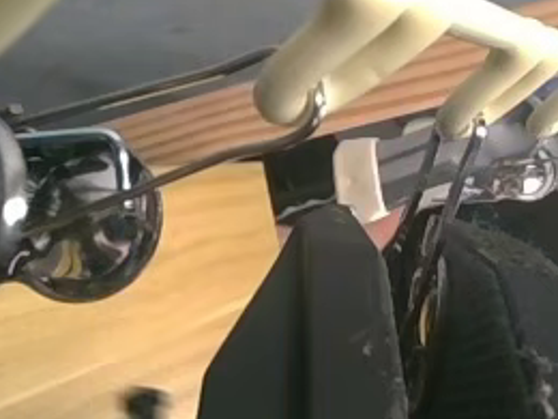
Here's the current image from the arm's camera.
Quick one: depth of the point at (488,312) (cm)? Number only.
7.5
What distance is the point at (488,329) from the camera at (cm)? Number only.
7.4
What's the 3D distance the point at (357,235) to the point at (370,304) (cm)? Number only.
1.1
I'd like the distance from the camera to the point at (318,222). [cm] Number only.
8.5
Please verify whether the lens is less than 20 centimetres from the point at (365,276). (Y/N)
Y
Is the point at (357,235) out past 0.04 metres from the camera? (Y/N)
Y
